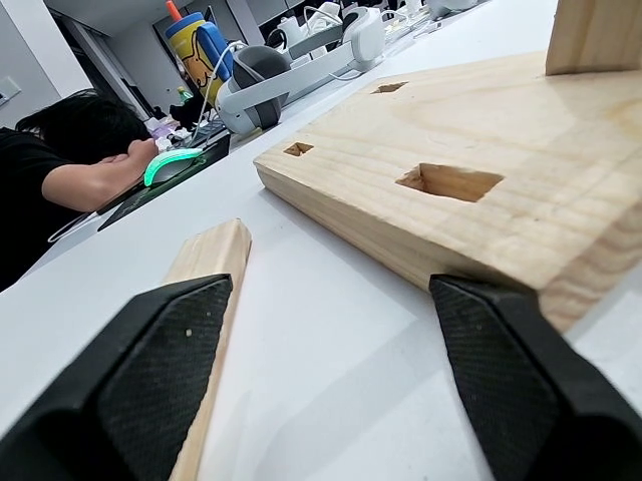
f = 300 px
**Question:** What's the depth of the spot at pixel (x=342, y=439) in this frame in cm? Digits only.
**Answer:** 8.0

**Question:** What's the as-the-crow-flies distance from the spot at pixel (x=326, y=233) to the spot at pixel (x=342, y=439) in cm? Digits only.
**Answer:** 10.4

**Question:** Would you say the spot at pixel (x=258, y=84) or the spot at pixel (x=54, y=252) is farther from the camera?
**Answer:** spot at pixel (x=54, y=252)

